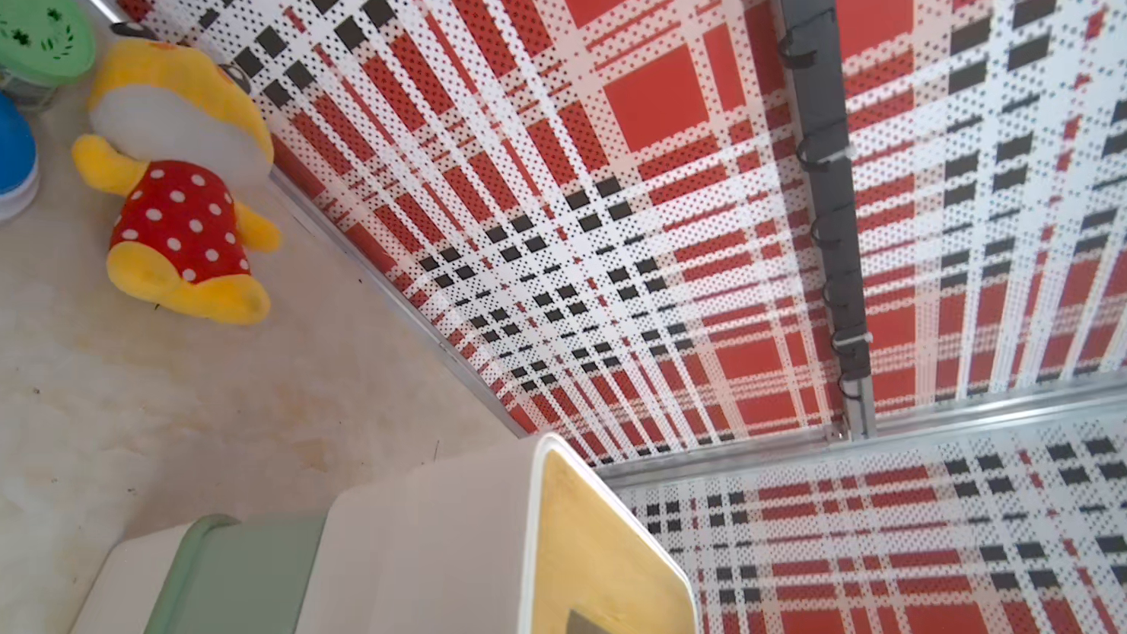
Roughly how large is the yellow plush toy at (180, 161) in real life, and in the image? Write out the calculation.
Real size ≈ 17.4 cm
Edge pixels: (159, 304), (198, 50)
Apparent size = √((198 − 159)² + (304 − 50)²) = 257 px
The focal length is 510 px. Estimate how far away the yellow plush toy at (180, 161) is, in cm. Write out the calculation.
Depth = focal length × real size ÷ apparent size = 510 × 17.4 ÷ 257 = 34.5 cm
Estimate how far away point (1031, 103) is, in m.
0.399
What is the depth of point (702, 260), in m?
0.571
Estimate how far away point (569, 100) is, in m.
0.454
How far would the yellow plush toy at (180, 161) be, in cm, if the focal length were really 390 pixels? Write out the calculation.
Depth = focal length × real size ÷ apparent size = 390 × 17.4 ÷ 257 = 26.4 cm
